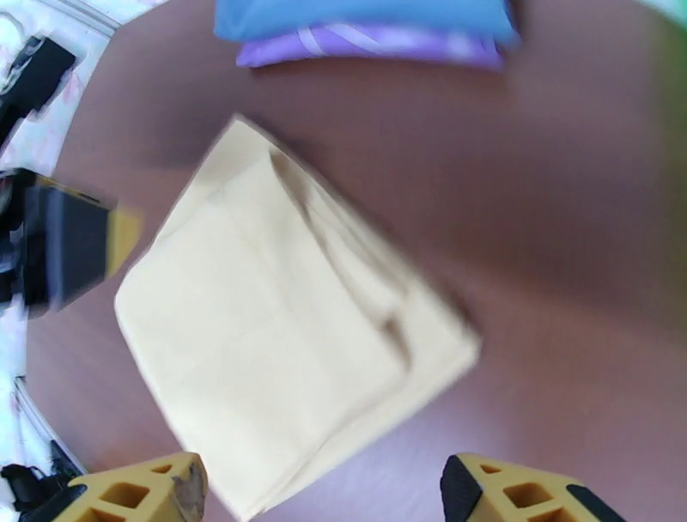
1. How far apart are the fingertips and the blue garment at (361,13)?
26.5cm
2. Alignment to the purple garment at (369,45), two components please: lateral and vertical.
2.2cm to the right and 14.0cm up
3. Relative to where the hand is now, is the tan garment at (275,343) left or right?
Left
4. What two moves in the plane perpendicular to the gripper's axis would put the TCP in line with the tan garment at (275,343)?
4.3cm to the left and 5.9cm down
